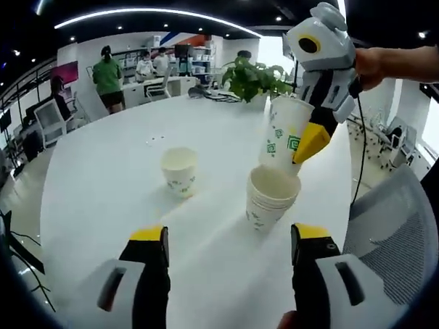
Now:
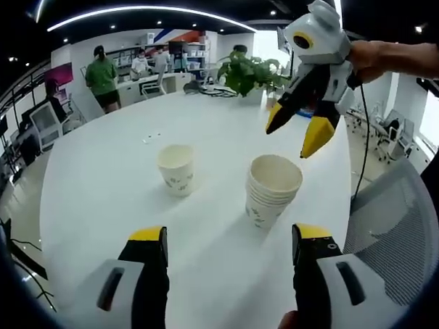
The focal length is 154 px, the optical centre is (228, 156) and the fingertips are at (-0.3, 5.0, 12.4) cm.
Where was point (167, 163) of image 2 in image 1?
[170, 165]
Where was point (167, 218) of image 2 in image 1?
[168, 219]
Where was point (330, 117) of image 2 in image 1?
[327, 125]
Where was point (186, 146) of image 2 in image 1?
[189, 150]
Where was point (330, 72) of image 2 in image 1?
[332, 79]
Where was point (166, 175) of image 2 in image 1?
[168, 177]
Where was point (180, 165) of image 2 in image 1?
[183, 167]
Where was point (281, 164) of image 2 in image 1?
[281, 170]
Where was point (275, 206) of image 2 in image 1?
[274, 211]
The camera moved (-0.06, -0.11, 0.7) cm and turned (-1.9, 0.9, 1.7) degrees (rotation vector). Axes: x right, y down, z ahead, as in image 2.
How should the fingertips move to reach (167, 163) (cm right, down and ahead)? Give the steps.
In image 1: (170, 165)
Lens distortion: small
Without the rotation = (170, 165) rotated by (1.9, -0.9, -1.7) degrees = (168, 162)
Shift in x = 168 - 167 = 1 px, too small to triangulate
Depth by eye: about 24.4 cm
Right of the camera: about -10.1 cm
Down from the camera: about 1.2 cm
Offset = (right, down, depth) - fingertips = (-10.1, 1.2, 24.4) - (-0.3, 5.0, 12.4) = (-9.8, -3.8, 12.0) cm
Between the fingers? no
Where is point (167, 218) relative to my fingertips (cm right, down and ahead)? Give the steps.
In image 1: (168, 219)
Lens distortion: too large to triangulate
Depth by eye: about 24.3 cm
Right of the camera: about -10.9 cm
Down from the camera: about 11.1 cm
Offset = (right, down, depth) - fingertips = (-10.9, 11.1, 24.3) - (-0.3, 5.0, 12.4) = (-10.6, 6.1, 11.9) cm
Between the fingers? no
